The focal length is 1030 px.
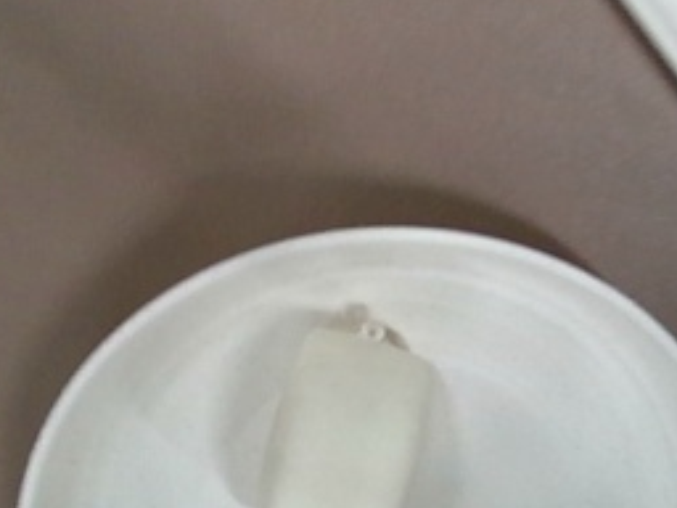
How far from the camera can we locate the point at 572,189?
0.868 feet

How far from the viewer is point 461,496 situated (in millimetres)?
289

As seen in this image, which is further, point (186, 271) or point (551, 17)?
point (186, 271)

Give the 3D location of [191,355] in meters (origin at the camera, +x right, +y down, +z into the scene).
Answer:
(-0.038, 0.027, 0.270)

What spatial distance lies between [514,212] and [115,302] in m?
0.109

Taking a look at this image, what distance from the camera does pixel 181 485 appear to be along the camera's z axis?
0.287 m

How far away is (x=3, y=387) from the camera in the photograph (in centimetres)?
28.3

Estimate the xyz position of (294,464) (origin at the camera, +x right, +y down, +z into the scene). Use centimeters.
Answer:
(-1.0, 5.0, 24.2)

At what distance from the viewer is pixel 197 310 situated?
254mm

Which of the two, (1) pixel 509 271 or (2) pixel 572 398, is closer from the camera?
(1) pixel 509 271

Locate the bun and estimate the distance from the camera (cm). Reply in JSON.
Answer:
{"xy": [350, 445], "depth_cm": 24.3}

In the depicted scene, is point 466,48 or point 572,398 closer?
point 466,48

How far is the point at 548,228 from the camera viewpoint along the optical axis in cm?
26.9

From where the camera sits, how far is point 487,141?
0.261 m

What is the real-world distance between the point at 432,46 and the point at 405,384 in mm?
84

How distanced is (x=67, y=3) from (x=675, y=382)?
0.585ft

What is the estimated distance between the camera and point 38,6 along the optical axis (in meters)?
0.252

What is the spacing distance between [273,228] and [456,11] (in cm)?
7.2
